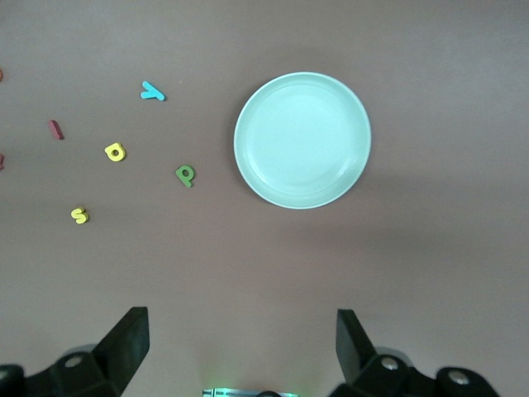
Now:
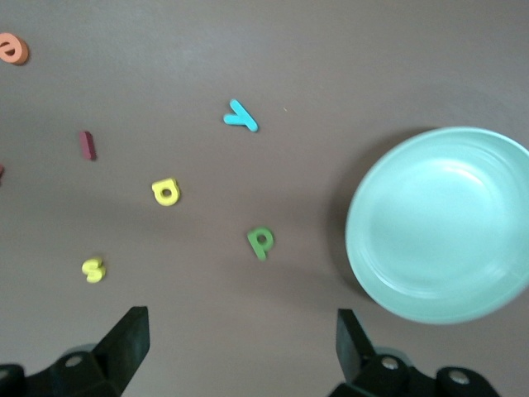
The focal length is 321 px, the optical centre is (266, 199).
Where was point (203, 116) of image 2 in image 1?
[127, 95]
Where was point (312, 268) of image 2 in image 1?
[225, 187]
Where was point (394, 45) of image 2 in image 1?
[241, 25]
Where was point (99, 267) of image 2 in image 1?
[83, 212]
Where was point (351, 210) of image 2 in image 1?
[235, 141]
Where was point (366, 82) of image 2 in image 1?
[229, 53]
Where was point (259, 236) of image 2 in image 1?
[183, 171]
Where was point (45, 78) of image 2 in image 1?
[17, 88]
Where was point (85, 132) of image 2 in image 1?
[52, 121]
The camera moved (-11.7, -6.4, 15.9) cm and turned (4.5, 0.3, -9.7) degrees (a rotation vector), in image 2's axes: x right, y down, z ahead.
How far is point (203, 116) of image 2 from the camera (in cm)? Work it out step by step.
Match in image 1: (127, 95)
Lens distortion: small
With the camera's turn undone = (127, 95) rotated by (-4.5, -0.3, 9.7) degrees = (145, 101)
Disparity in x = 145 - 203 = -58 px
Pixels from centre = 145 - 266 = -121 px
Depth = (focal length × move right - pixels from centre × move ahead) / disparity = (321 × (-11.7) - (-121) × 15.9) / (-58) = (-3755.7 - (-1923.9)) / (-58) = -1831.8 / (-58) = 31.6 cm
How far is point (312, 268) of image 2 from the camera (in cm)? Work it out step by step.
Match in image 1: (225, 187)
Lens distortion: small
With the camera's turn undone = (225, 187) rotated by (-4.5, -0.3, 9.7) degrees = (224, 205)
Disparity in x = 224 - 312 = -88 px
Pixels from centre = 224 - 266 = -42 px
Depth = (focal length × move right - pixels from centre × move ahead) / disparity = (321 × (-11.7) - (-42) × 15.9) / (-88) = (-3755.7 - (-667.8)) / (-88) = -3087.9 / (-88) = 35.1 cm
